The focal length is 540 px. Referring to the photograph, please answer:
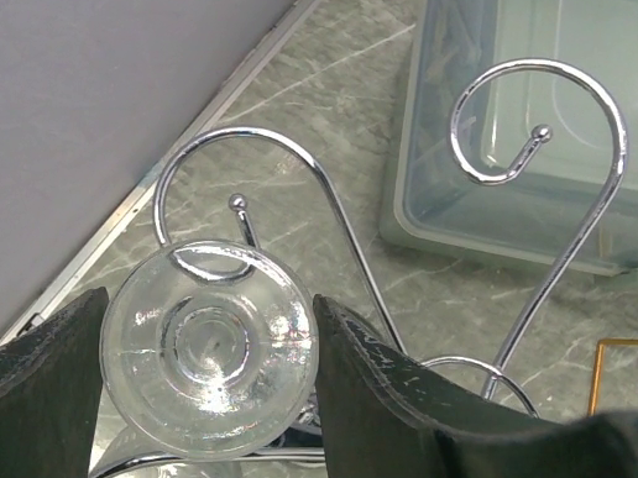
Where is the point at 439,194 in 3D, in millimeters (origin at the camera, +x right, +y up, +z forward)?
(80, 30, 379)

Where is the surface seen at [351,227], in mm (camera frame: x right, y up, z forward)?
(28, 10, 505)

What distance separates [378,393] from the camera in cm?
8.2

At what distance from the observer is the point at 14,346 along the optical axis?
9.3 cm

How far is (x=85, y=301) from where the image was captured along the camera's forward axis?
0.124 m

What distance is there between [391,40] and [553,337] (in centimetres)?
32.9

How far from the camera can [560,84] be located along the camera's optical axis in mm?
332

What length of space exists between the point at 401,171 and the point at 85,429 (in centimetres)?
34.2

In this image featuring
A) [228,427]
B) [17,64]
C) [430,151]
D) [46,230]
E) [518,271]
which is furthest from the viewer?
[518,271]

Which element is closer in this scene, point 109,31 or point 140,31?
point 109,31

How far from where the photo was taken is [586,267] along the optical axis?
0.426 m

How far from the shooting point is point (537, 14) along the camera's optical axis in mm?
342

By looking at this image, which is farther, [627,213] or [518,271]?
[518,271]

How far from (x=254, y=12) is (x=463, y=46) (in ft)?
0.711

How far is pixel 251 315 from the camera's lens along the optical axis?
5.23 inches

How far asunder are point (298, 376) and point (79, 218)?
39.2 centimetres

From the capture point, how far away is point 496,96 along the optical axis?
1.083 feet

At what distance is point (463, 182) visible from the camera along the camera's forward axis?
1.113ft

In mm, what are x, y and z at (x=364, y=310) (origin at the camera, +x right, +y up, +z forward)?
(39, -66, 505)

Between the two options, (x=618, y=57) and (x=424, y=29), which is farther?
(x=424, y=29)

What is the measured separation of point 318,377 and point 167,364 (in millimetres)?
37

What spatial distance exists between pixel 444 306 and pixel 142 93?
0.329 metres

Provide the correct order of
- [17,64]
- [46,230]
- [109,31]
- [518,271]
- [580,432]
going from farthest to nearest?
1. [518,271]
2. [46,230]
3. [109,31]
4. [17,64]
5. [580,432]
